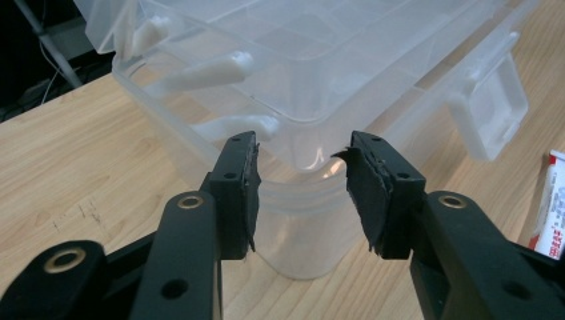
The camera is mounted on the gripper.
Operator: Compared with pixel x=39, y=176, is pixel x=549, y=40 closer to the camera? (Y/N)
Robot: N
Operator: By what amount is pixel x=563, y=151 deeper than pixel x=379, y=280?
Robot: 5.6cm
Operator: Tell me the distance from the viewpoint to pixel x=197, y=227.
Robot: 6.6cm
